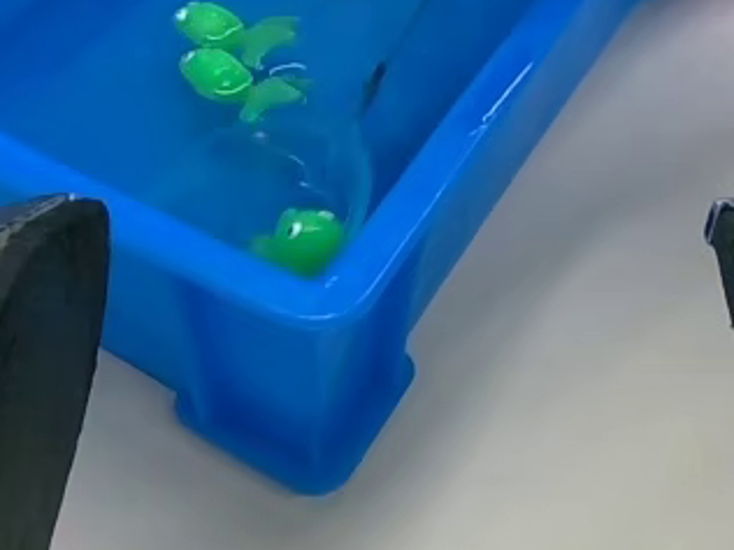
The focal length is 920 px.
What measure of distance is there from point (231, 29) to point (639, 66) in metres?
0.13

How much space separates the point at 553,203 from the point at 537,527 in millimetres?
97

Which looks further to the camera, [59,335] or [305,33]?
[305,33]

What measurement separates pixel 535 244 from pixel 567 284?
15mm

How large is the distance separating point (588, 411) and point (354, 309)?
0.09 meters

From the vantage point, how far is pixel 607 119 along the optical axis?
28.4cm

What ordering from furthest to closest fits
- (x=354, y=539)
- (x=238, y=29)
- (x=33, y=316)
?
(x=238, y=29), (x=354, y=539), (x=33, y=316)

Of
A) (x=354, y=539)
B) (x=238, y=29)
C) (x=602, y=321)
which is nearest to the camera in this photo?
(x=354, y=539)

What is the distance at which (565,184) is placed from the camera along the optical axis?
0.867 feet

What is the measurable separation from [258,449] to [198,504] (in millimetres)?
19

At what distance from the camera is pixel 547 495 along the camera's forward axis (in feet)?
0.68

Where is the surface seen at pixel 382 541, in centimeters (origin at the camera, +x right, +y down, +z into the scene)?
(0.3, 5.8, 19.9)

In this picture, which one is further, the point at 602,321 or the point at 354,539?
the point at 602,321

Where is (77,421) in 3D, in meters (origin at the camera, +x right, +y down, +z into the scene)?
(-0.028, 0.014, 0.087)

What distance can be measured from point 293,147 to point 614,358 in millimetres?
104

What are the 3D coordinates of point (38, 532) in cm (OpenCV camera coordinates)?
(-2.7, 2.1, 7.4)

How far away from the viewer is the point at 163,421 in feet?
0.70

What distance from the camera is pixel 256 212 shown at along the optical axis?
24.3 centimetres

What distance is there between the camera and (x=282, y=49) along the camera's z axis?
0.913ft

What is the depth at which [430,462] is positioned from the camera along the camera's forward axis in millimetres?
211

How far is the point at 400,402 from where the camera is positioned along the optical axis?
219 millimetres

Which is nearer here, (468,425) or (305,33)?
(468,425)

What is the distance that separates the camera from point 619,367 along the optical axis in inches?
9.01
